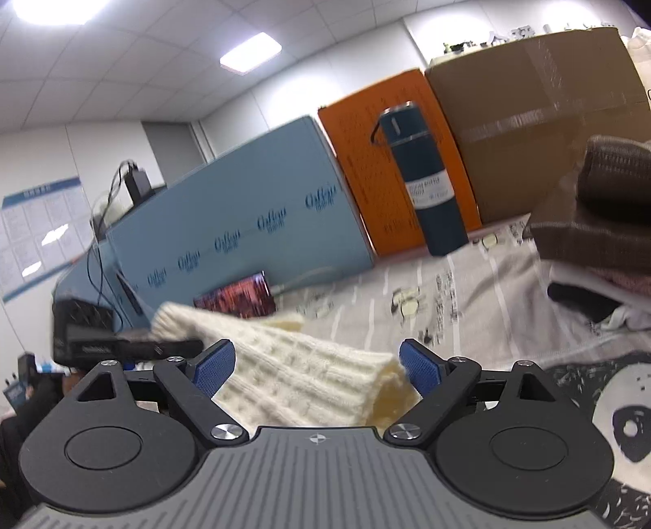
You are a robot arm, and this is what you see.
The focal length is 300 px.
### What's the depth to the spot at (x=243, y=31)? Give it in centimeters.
219.7

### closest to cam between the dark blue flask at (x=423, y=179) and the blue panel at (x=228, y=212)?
dark blue flask

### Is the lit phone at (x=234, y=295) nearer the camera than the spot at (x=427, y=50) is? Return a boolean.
True

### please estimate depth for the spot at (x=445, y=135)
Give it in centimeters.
41.0

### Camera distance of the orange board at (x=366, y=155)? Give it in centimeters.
48.2

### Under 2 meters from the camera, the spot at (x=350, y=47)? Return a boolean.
False

